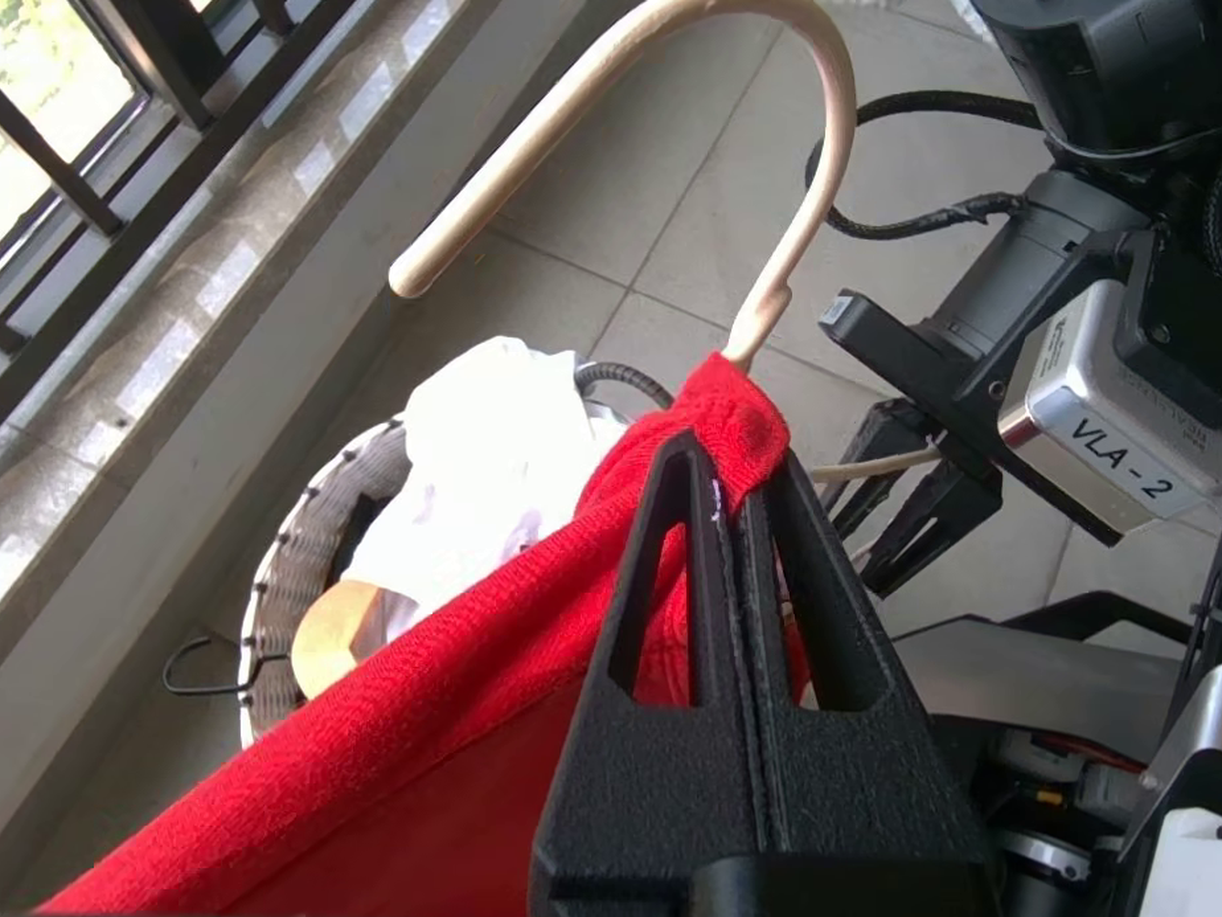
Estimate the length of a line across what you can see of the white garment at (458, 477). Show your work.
Actual size ≈ 20.1 cm
Edges: (357, 549), (579, 393)
Size in pixels = √((579 − 357)² + (549 − 393)²) = 271 px
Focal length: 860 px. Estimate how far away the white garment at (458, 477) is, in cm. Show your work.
Distance = focal length × actual size ÷ size in pixels = 860 × 20.1 ÷ 271 = 63.8 cm
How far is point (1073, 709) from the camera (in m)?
0.673
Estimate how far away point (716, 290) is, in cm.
111.3
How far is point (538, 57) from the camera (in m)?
1.131
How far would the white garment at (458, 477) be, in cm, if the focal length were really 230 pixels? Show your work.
Distance = focal length × actual size ÷ size in pixels = 230 × 20.1 ÷ 271 = 17.1 cm
